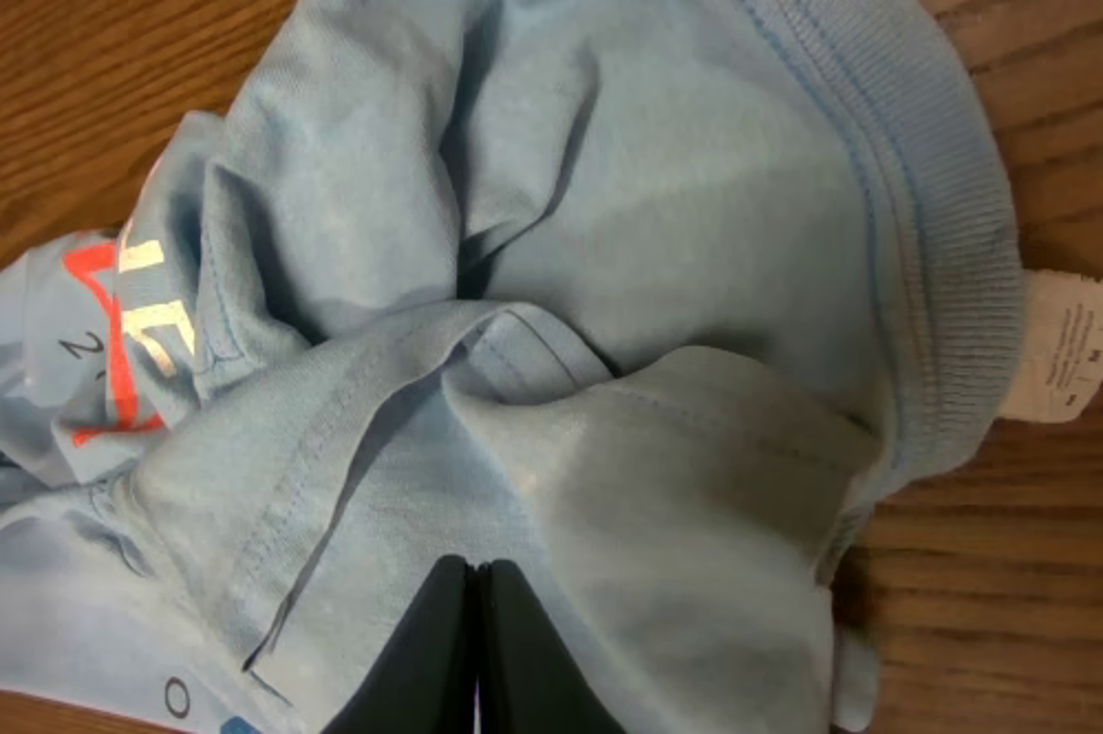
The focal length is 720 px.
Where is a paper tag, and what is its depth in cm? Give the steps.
Position in the image: (1082, 311)
Edge pixels: (1059, 421), (1088, 279)
Size in pixels = √((1088 - 1059)² + (421 - 279)²) = 145 px
Actual size ≈ 2.6 cm
Distance = focal length · actual size / size in pixels = 720 · 2.6 / 145 = 12.9 cm
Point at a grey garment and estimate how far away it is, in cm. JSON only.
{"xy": [140, 461], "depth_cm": 19.2}
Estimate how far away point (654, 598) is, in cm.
13.4
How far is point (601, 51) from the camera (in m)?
0.15
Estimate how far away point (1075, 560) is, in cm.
13.8
